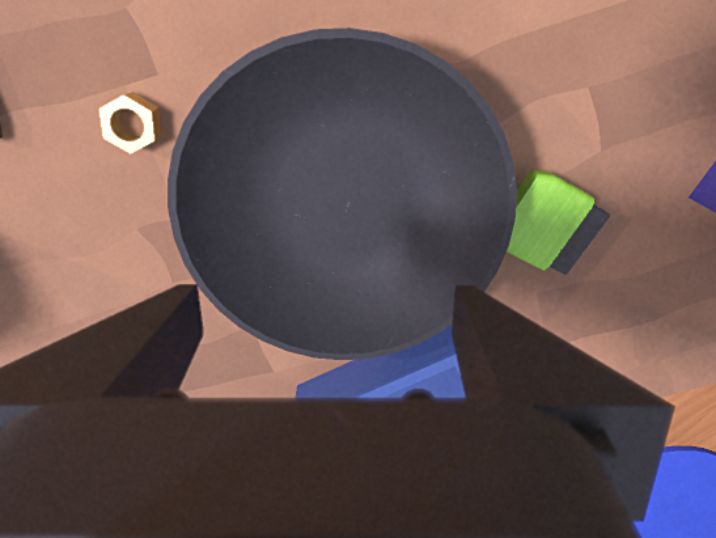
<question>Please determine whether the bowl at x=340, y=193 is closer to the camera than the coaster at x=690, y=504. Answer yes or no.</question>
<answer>Yes.</answer>
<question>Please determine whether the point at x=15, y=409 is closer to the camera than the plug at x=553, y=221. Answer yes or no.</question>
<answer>Yes.</answer>
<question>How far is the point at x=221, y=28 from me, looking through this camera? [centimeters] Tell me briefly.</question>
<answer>The distance between the lens and the point at x=221, y=28 is 20.8 cm.</answer>
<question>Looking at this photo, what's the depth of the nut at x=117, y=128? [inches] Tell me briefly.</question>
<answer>The camera is separated from the nut at x=117, y=128 by 8.6 in.</answer>
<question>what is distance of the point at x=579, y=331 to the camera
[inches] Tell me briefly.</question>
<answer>The point at x=579, y=331 appears at a camera distance of 10.6 in.</answer>
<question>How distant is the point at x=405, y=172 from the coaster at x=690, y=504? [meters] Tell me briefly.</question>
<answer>The straight-line distance between the coaster at x=690, y=504 and the point at x=405, y=172 is 0.266 m.</answer>
